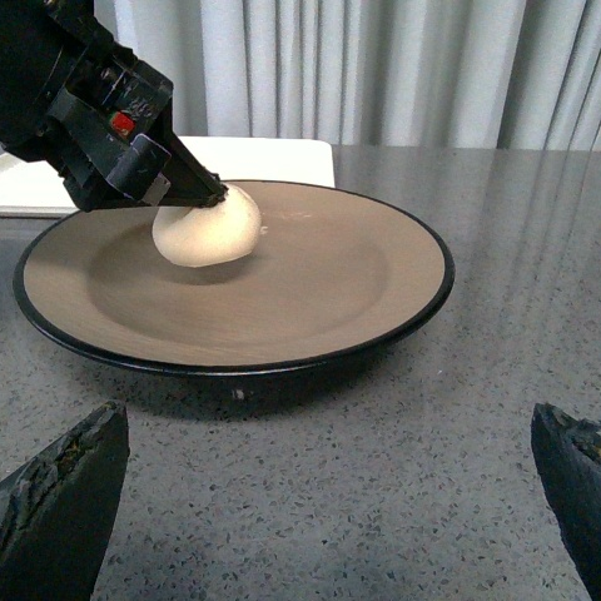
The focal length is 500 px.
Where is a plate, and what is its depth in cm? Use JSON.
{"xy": [346, 272], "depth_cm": 29.8}
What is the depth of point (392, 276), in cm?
26.5
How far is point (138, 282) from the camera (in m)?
0.293
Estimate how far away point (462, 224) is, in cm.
43.5
